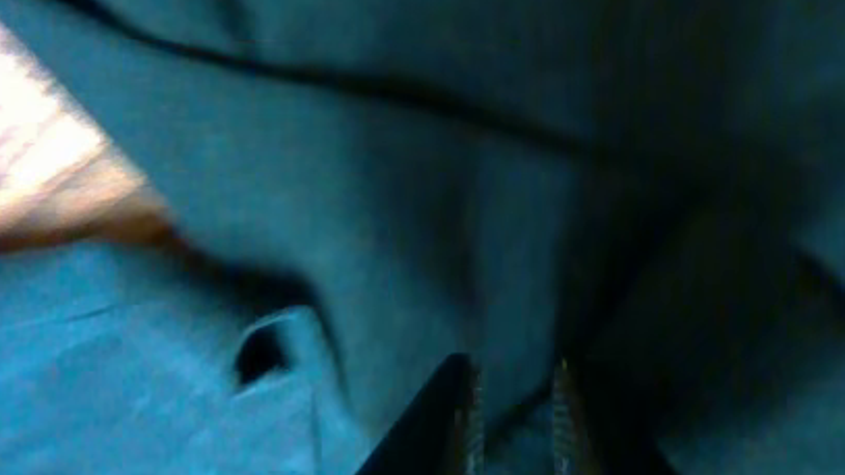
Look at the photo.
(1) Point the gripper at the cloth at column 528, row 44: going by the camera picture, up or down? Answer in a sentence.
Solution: It has to go up to point at the cloth at column 528, row 44.
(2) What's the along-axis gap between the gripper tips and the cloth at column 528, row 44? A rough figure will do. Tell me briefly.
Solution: 1 inch more.
